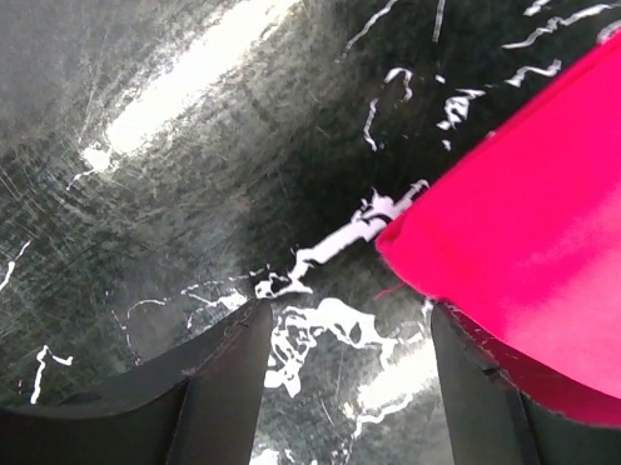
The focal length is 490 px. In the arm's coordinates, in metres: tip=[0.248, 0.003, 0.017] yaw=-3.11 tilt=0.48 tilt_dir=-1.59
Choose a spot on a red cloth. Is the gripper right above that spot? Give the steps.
Red cloth: at (590, 234)
Where the gripper would land: (350, 304)
Error right in the image ≈ 0.070 m
Error up in the image ≈ 0.027 m
Image right, in the arm's axes = (cos(yaw), sin(yaw)) = (cos(-3.11), sin(-3.11)) = (-1.000, -0.032)
Image up, in the arm's axes = (-sin(yaw), cos(yaw)) = (0.032, -1.000)
Move = error right × image right + error up × image up = 0.070 × (-1.000, -0.032) + 0.027 × (0.032, -1.000) = (-0.069, -0.029) m
Goal = tip + move = (0.248, 0.003) + (-0.069, -0.029) = (0.179, -0.026) m
Distance to move = √((-0.069)² + (-0.029)²) = 0.075 m
Lined up (within 0.02 m)? 0.075 ≥ 0.02, so no
